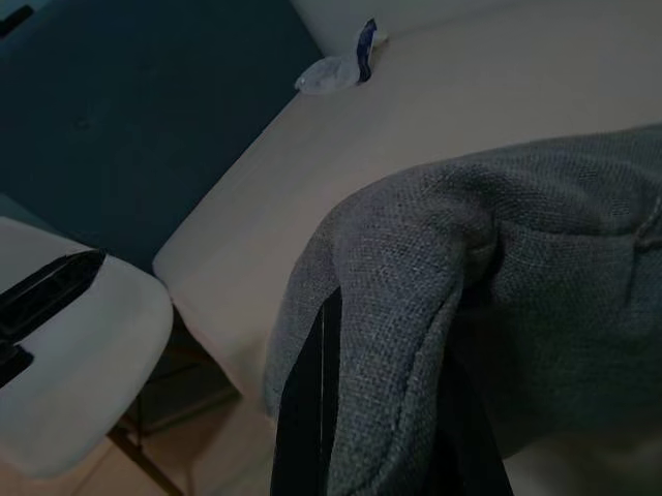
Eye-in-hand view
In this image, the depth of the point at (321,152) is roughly 82.6 cm.
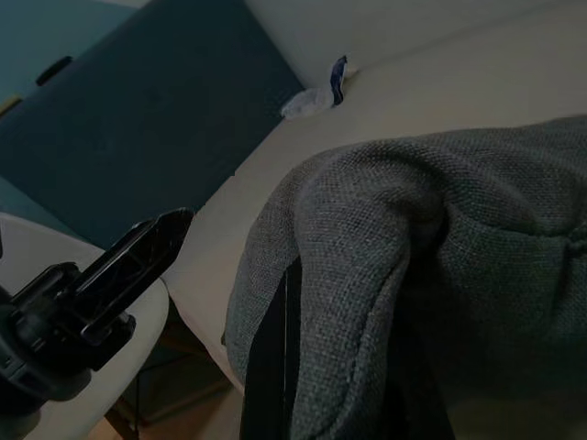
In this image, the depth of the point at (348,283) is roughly 6.6 cm.
